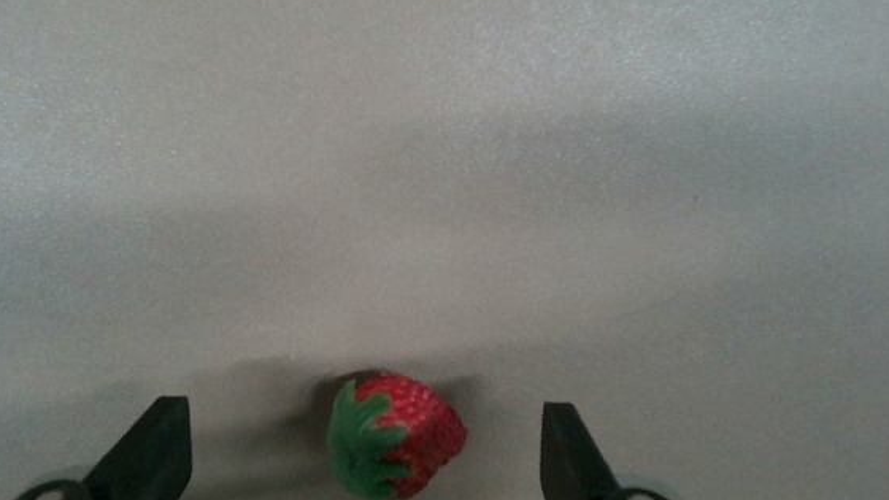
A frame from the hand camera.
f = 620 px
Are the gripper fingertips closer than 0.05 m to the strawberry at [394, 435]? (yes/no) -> yes
